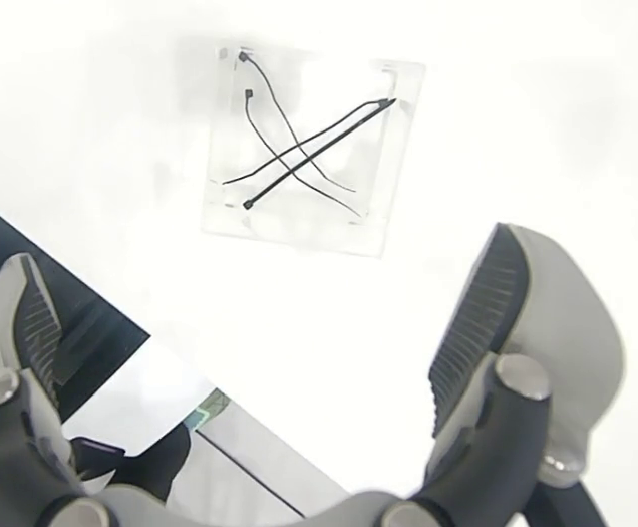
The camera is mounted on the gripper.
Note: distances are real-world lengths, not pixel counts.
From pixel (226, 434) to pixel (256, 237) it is 1024 millimetres.
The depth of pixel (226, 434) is 1164 millimetres.
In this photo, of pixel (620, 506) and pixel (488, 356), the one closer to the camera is pixel (488, 356).
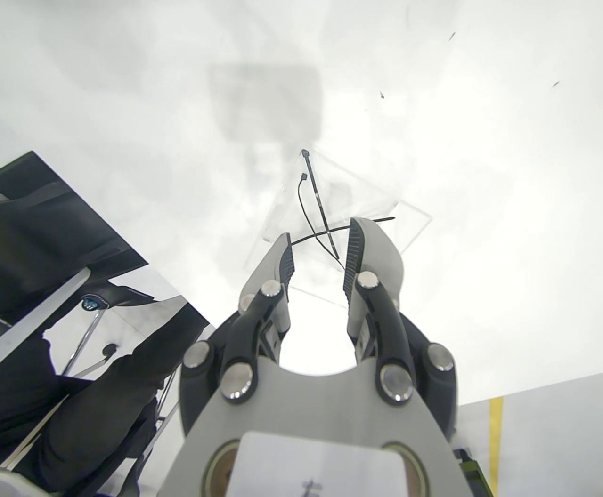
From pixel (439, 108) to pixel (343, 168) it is 74 millimetres.
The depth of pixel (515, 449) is 1993 millimetres.
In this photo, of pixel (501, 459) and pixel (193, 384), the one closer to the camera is pixel (193, 384).
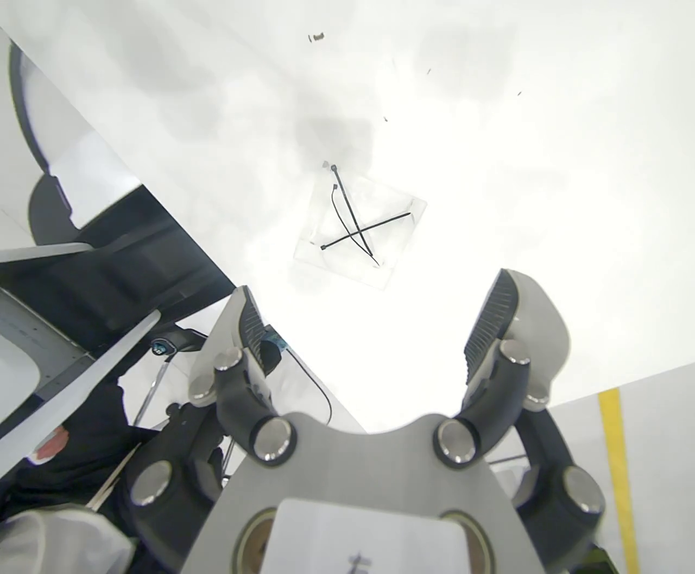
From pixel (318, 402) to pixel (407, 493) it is 1507 millimetres.
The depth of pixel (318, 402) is 1353 millimetres.
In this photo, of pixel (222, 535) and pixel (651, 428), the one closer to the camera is pixel (222, 535).
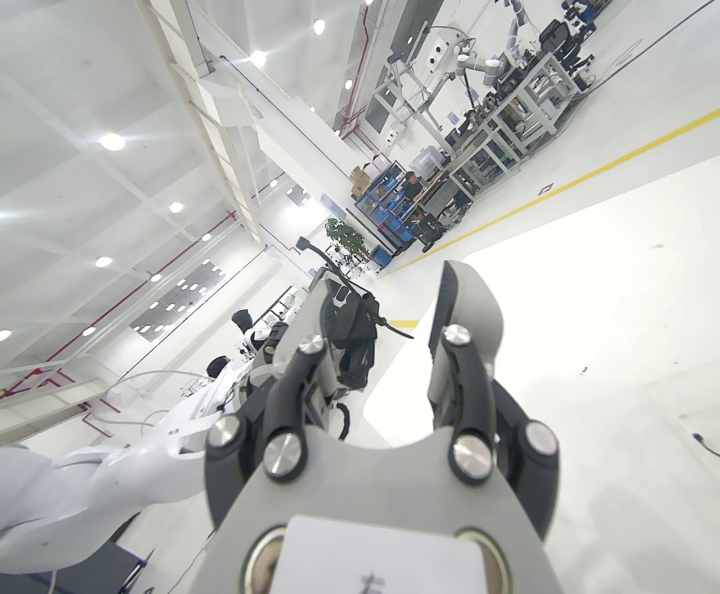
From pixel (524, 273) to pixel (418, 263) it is 3625 millimetres.
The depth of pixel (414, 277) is 3776 millimetres.
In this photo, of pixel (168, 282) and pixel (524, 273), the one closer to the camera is pixel (524, 273).
